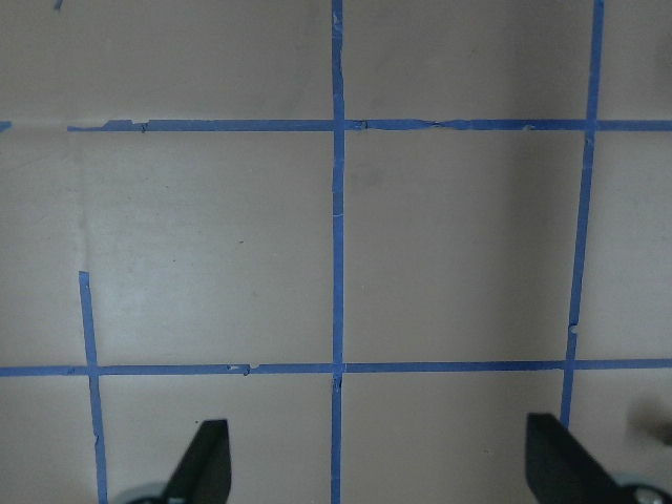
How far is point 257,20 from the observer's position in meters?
0.44

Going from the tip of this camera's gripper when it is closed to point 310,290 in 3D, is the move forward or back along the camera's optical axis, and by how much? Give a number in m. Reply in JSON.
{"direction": "forward", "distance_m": 0.323}

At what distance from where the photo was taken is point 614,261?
0.48m

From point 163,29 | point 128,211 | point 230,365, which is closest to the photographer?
point 163,29

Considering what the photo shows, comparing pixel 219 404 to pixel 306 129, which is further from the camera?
pixel 219 404

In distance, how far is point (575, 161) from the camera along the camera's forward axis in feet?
1.53

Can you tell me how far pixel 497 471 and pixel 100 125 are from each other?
0.53 m

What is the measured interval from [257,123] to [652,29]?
0.37 m

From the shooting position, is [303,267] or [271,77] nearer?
[271,77]

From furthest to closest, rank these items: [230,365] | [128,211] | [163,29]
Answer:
[230,365], [128,211], [163,29]

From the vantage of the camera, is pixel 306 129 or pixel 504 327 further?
pixel 504 327

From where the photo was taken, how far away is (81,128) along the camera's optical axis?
0.45m

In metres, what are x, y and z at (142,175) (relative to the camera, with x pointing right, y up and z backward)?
(-0.184, 0.072, -0.459)

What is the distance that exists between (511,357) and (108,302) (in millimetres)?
408

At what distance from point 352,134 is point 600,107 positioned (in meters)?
0.23

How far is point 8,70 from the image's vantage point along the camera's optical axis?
440mm

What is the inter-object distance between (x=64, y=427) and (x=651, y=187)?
0.64 m

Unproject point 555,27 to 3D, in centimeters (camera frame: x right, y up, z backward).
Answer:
(19.8, 20.4, -44.4)

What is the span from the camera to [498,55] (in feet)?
1.47

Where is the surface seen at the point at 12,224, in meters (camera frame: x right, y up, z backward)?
(-0.311, 0.027, -0.464)

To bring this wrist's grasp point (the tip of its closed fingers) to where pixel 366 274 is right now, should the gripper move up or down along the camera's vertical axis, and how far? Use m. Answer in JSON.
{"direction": "up", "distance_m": 0.035}

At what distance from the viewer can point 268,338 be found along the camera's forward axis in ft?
1.61

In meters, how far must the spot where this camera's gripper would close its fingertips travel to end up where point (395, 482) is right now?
0.41

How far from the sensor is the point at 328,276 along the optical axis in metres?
0.48

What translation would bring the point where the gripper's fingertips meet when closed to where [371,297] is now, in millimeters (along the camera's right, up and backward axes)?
(21, 12, -325)

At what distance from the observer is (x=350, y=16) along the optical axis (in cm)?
43.8

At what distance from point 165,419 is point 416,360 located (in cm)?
26.5
